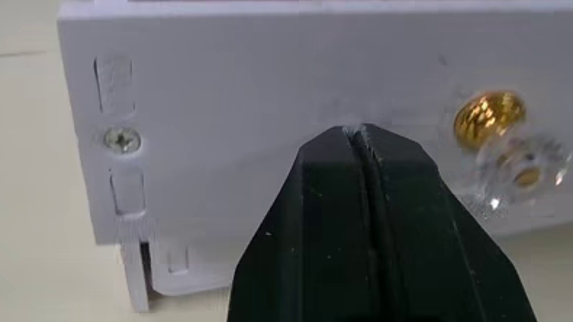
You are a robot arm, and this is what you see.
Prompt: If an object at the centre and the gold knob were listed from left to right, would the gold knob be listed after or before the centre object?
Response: After

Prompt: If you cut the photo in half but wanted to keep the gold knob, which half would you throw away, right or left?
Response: Left

